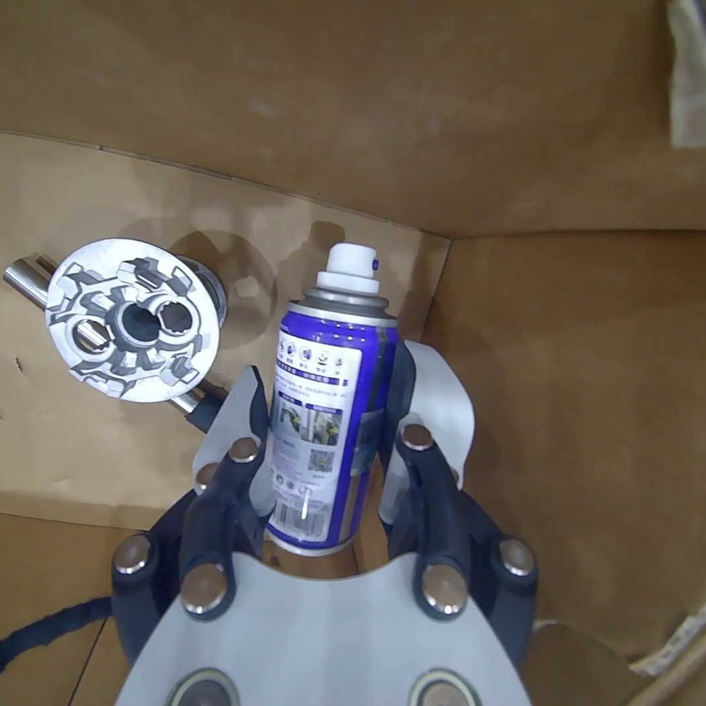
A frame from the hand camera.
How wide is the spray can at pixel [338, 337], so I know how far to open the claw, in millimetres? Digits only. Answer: 38
